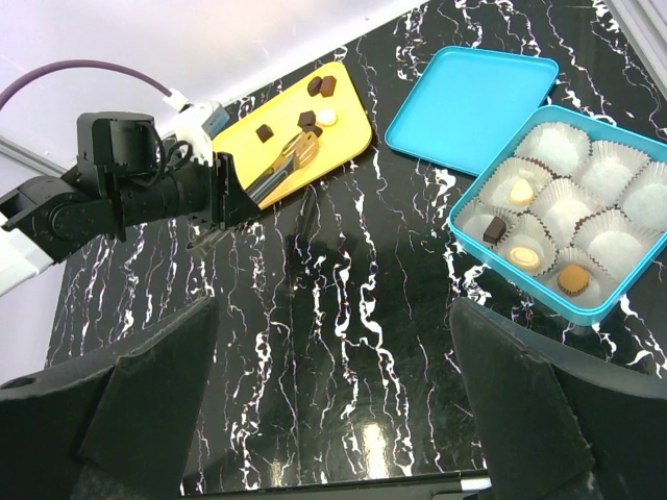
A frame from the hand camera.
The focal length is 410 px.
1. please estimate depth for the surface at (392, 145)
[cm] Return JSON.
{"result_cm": 60.6}
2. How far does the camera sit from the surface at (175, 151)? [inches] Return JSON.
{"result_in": 19.3}
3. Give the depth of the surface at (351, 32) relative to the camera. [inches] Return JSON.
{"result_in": 29.2}
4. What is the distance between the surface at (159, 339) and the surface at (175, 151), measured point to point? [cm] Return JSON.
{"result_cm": 44.2}
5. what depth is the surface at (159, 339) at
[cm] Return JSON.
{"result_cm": 10.2}
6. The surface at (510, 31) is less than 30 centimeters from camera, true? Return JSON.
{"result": false}
